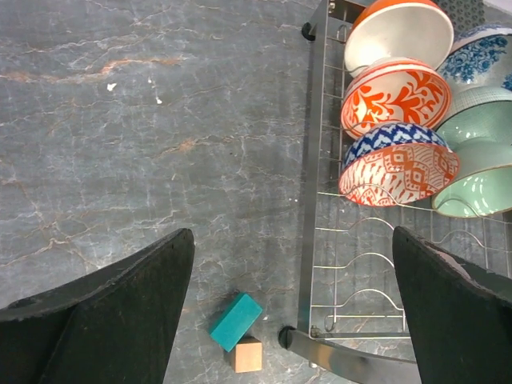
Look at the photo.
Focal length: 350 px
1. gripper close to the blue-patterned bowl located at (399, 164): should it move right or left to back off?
Left
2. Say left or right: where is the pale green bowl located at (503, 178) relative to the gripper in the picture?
Right
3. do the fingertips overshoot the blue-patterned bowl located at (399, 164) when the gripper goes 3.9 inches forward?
No
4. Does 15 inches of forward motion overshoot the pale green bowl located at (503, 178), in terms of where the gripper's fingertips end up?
Yes
